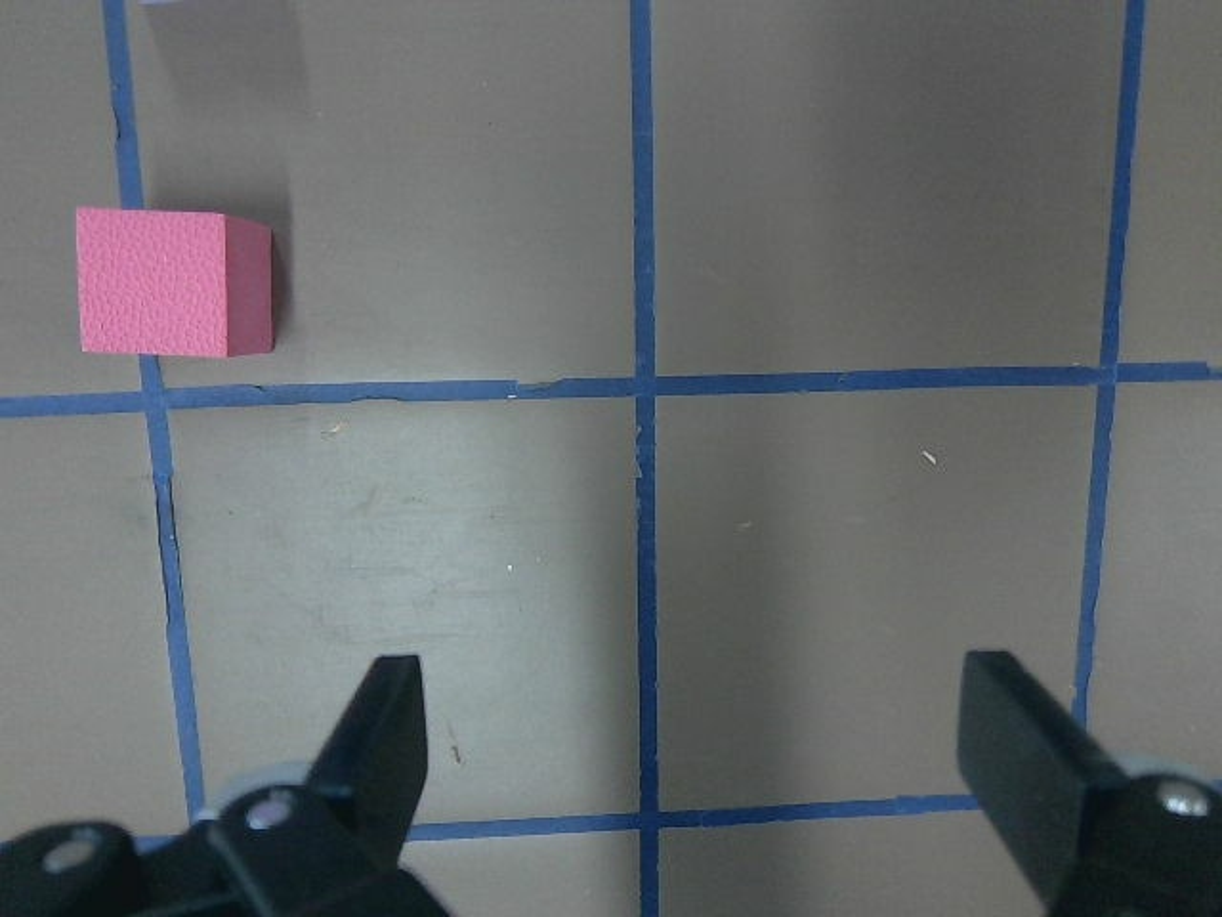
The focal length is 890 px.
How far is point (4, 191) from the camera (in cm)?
41.3
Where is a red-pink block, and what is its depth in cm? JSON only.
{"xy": [172, 285], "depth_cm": 36.8}
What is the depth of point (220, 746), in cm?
46.6
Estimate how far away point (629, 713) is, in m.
0.477
